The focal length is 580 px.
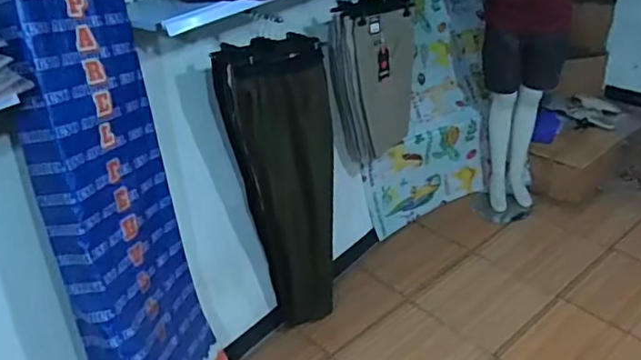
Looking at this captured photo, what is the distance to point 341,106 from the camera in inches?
84.85

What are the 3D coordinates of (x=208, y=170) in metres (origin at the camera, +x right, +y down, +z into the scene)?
(-0.369, -0.032, 1.915)

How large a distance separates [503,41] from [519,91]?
245mm

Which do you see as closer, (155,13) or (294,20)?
(155,13)

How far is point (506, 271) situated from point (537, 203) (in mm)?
446

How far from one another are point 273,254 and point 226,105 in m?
0.580

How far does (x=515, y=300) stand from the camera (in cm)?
214.2

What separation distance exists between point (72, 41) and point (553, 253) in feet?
6.274

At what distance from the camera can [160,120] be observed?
6.018 ft

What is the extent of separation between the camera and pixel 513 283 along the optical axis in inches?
87.43

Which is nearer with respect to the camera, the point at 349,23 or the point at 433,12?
the point at 349,23

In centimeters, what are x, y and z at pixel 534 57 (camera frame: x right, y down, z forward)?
(83.0, -47.5, 223.7)

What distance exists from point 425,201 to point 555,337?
33.88 inches

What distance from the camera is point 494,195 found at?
2690 millimetres

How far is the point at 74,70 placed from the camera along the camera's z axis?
1317mm

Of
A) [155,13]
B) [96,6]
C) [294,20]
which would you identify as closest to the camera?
[96,6]

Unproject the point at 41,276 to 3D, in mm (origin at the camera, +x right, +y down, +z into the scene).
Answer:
(-783, 272, 1632)

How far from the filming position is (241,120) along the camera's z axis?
66.50 inches

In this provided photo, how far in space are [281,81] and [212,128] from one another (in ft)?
1.104

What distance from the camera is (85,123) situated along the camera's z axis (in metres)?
1.339

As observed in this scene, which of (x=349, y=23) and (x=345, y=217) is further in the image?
(x=345, y=217)

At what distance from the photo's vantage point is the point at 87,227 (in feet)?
4.416

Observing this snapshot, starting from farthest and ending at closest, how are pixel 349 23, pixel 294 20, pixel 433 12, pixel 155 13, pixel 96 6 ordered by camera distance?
pixel 433 12
pixel 294 20
pixel 349 23
pixel 155 13
pixel 96 6
